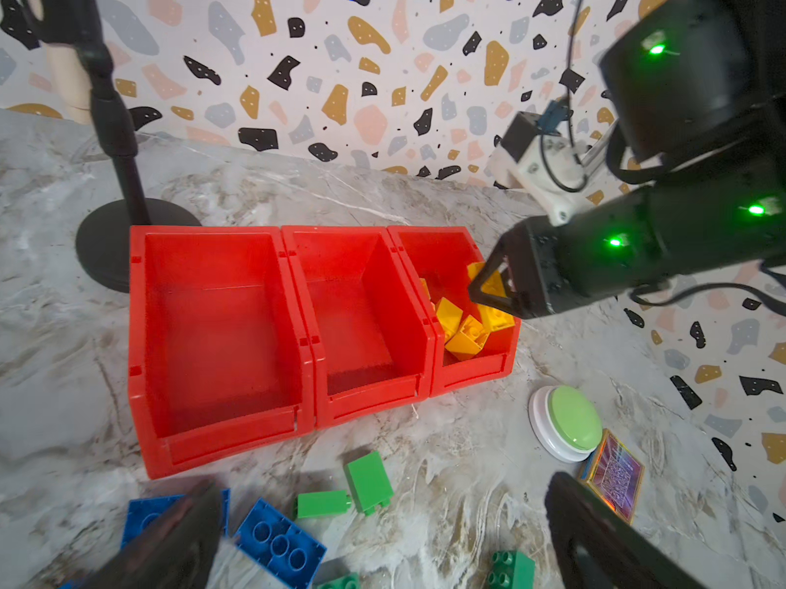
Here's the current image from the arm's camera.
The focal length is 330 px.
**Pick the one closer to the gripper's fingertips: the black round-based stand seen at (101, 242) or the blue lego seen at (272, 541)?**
blue lego

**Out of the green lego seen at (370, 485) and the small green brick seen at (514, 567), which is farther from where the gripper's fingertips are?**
small green brick

